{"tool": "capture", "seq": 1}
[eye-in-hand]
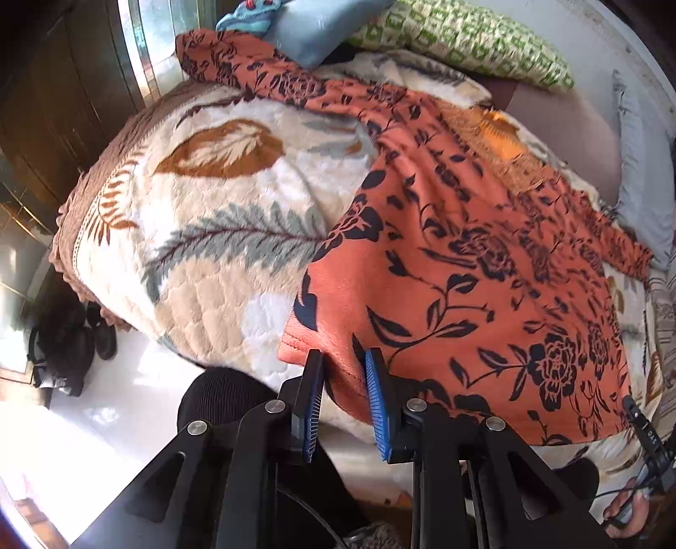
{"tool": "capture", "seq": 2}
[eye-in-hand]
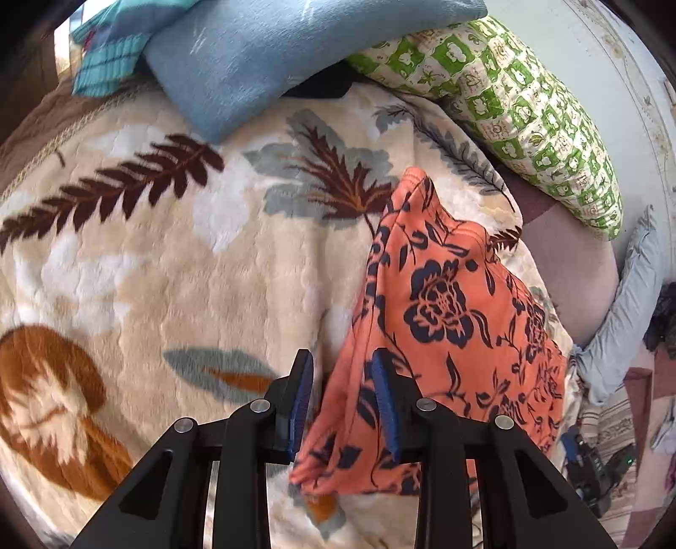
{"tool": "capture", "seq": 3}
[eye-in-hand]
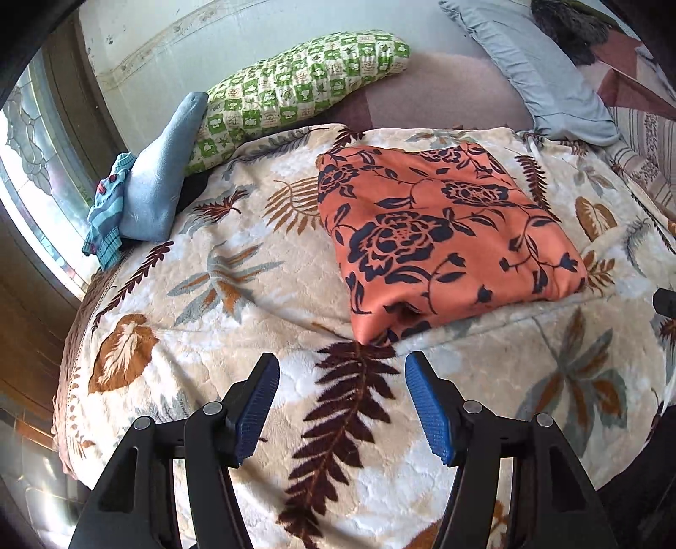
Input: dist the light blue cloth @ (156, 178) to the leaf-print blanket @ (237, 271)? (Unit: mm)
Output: 362
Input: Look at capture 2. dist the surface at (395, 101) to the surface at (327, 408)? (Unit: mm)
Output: 323
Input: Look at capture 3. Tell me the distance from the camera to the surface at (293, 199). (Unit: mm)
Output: 410
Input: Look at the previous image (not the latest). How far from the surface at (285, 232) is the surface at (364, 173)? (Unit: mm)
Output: 103
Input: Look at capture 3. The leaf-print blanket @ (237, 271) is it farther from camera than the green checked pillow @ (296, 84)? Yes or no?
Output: no
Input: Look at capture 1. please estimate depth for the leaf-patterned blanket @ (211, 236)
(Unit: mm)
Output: 218
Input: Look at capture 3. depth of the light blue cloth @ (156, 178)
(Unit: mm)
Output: 446
